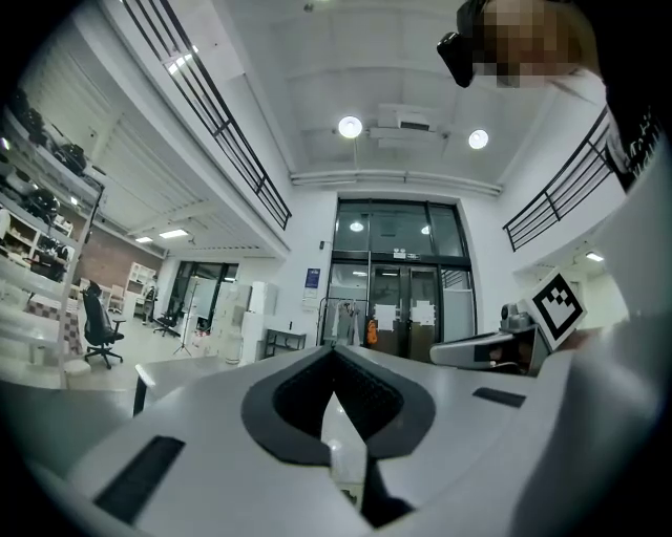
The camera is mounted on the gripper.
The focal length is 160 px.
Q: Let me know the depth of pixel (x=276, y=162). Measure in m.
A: About 3.36 m
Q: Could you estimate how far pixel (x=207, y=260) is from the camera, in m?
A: About 4.29 m
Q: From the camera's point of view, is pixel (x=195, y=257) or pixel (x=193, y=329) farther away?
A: Pixel (x=195, y=257)
